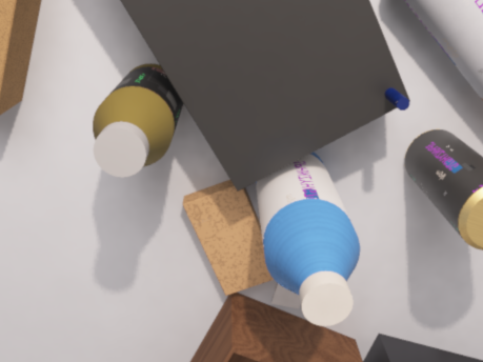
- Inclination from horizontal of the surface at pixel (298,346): 90°
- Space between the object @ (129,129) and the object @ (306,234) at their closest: 8.3 cm
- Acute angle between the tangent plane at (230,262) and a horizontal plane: 0°
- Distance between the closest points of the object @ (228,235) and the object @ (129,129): 6.7 cm
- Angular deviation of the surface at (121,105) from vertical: 23°
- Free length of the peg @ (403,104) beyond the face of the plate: 3.1 cm
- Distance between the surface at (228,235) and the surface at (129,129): 19.4 cm
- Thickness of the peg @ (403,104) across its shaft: 0.9 cm
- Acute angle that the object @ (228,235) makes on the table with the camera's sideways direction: 69°
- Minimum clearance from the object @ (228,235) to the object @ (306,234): 0.9 cm
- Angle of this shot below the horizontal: 68°
